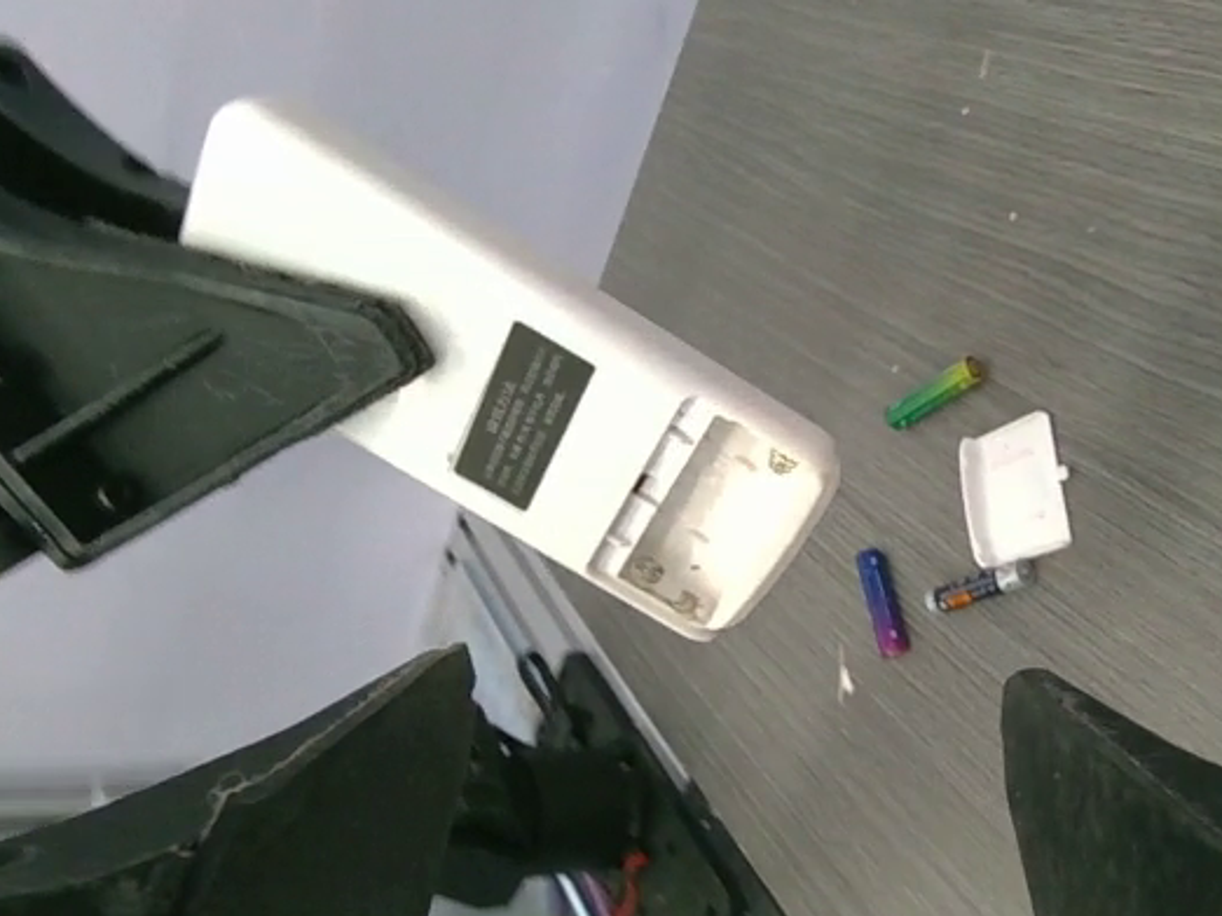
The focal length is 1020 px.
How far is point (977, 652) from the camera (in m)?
0.361
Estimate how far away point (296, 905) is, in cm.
9.3
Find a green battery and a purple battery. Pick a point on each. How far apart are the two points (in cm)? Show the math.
Green battery: pixel (963, 376), depth ≈ 36.9 cm
Purple battery: pixel (874, 575), depth ≈ 39.7 cm
Difference in the image plane ≈ 7.8 cm
Depth difference = 39.7 − 36.9 = 2.8 cm
Straight-line distance = √(difference in the image plane² + depth difference²) = √(7.8² + 2.8²) = 8.3 cm
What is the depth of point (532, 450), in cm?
19.9
